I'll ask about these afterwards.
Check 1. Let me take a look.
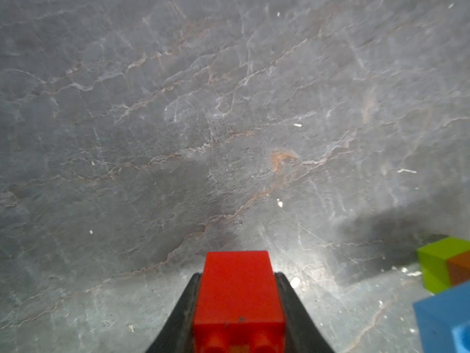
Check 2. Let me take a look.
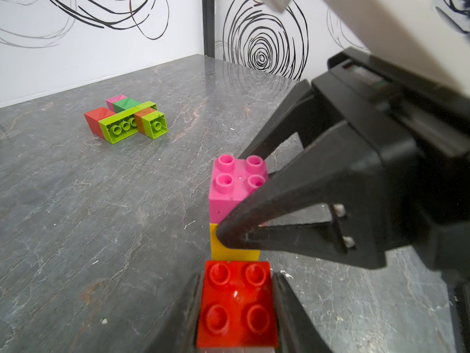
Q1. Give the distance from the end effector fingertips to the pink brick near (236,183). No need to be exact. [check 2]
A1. 5cm.

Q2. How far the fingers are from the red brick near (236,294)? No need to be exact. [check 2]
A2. 1cm.

